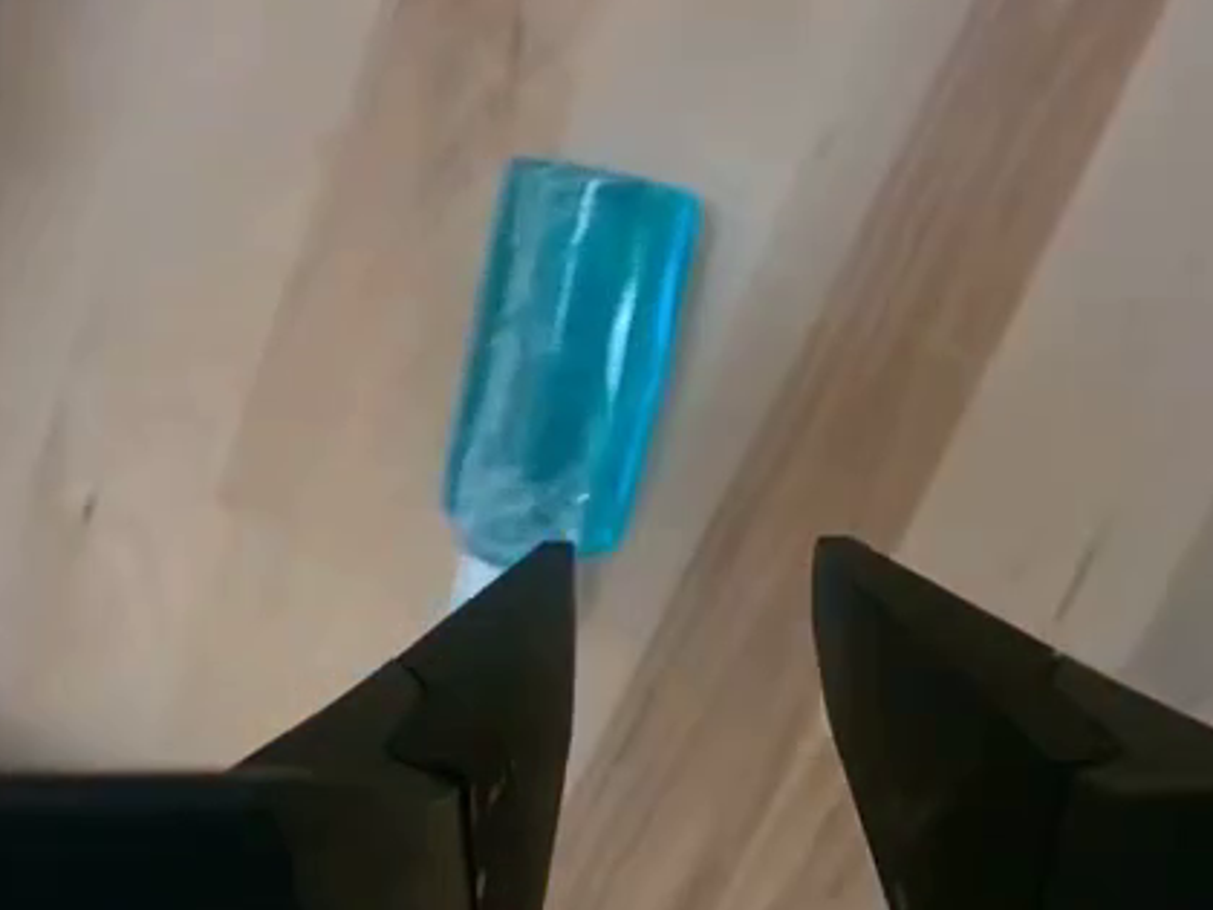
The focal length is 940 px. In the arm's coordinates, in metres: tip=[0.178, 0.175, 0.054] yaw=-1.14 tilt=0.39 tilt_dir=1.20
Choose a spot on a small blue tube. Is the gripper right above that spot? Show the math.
Small blue tube: pixel (567, 356)
Spot straight below the gripper: (773, 489)
Gap right in the image ≈ -0.034 m
Gap up in the image ≈ 0.024 m
Image right, in the arm's axes = (cos(yaw), sin(yaw)) = (cos(-1.14), sin(-1.14)) = (0.418, -0.909)
Image up, in the arm's axes = (-sin(yaw), cos(yaw)) = (0.909, 0.418)
Move = gap right × image right + gap up × image up = -0.034 × (0.418, -0.909) + 0.024 × (0.909, 0.418) = (0.008, 0.041) m
New position = tip + move = (0.178, 0.175) + (0.008, 0.041) = (0.186, 0.216) m
Length of the move = √(0.008² + 0.041²) = 0.042 m
Lined up (within 0.02 m)? 0.042 ≥ 0.02, so no
